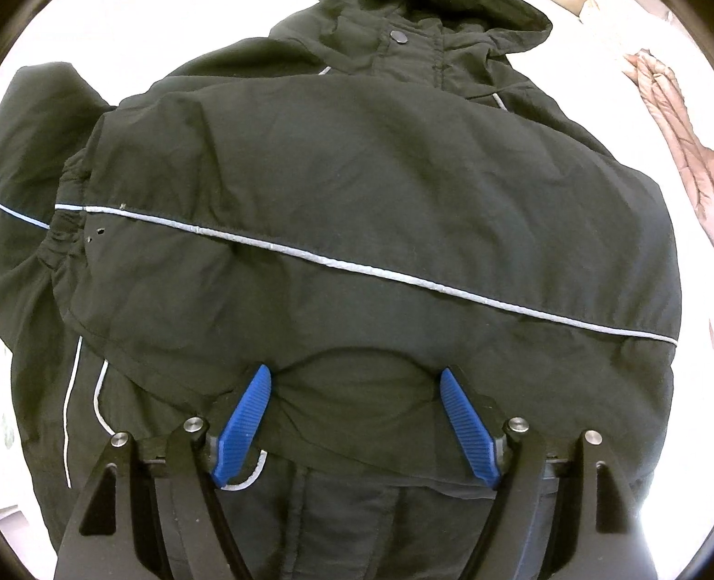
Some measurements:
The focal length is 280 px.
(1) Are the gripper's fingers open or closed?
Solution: Open.
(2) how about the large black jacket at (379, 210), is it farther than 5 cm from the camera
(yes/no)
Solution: Yes
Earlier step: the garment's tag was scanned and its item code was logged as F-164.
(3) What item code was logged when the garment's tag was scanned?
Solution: The logged item code was F-164.
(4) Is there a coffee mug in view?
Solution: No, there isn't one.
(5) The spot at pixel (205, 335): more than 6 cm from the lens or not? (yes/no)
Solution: Yes
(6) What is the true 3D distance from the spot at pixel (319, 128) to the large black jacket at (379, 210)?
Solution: 5.3 cm
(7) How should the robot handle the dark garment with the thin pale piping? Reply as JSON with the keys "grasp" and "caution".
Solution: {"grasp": "pinch a fold of the fabric between the fingertips and lift slowly", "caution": "avoid snagging the piping or pulling hard on the seams"}
